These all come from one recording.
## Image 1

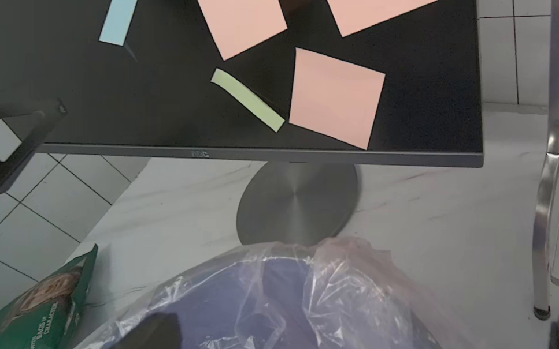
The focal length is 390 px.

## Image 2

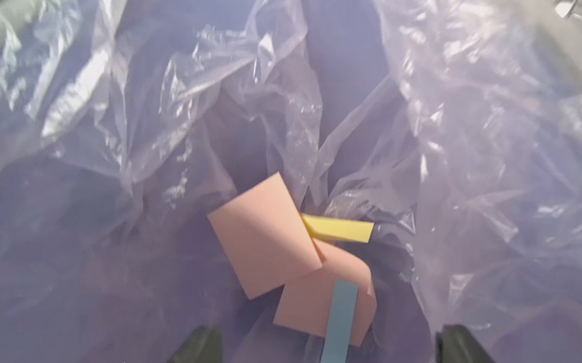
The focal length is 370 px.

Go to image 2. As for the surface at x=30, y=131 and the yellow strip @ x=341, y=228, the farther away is the yellow strip @ x=341, y=228.
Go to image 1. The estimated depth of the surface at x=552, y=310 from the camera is 370 mm.
